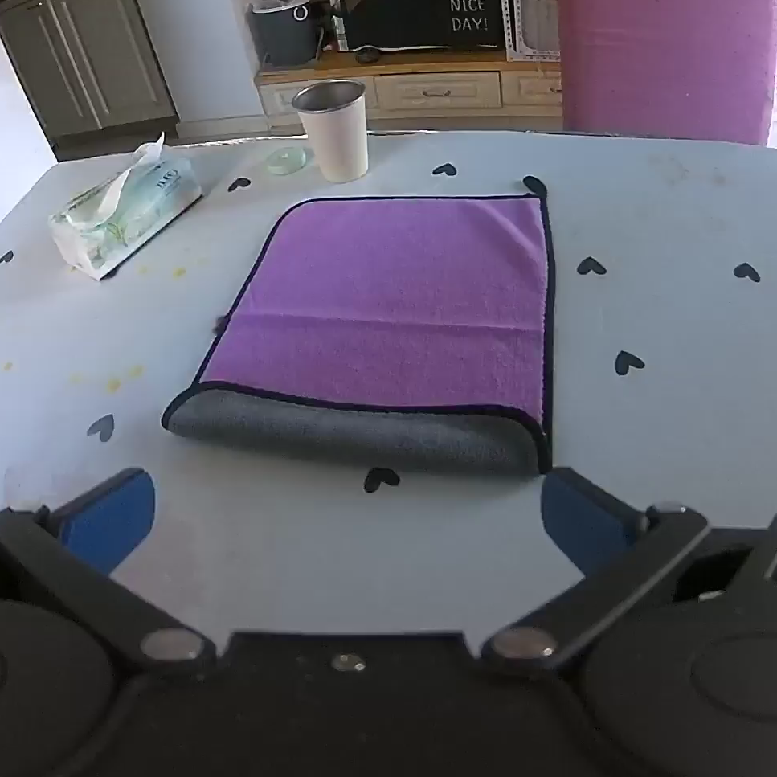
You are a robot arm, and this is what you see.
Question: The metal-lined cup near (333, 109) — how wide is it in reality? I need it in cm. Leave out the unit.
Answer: 6.7

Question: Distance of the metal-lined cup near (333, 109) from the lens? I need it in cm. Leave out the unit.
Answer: 61.3

